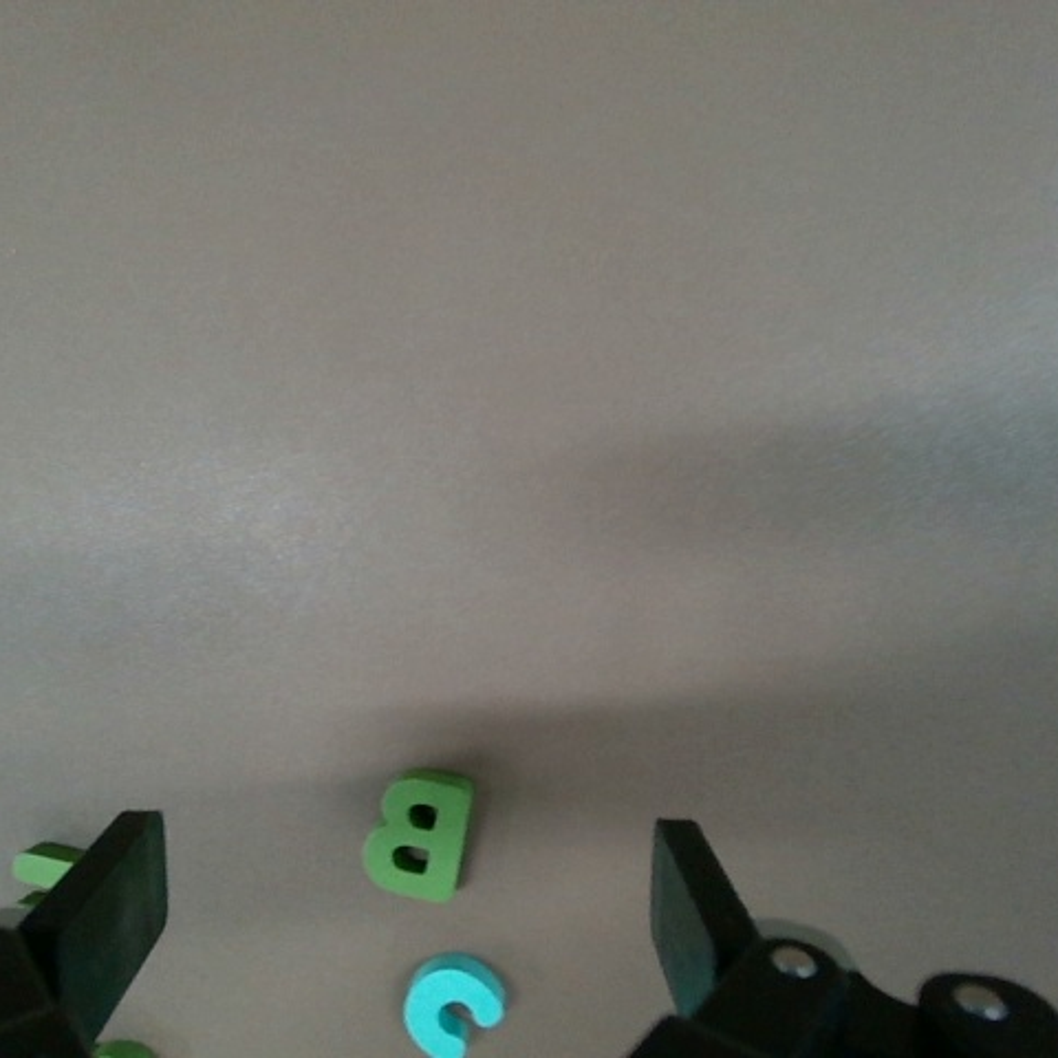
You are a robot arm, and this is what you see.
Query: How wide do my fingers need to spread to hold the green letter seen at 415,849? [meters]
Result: 0.022
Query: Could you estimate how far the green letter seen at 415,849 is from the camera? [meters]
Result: 0.223
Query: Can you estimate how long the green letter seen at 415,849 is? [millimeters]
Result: 33
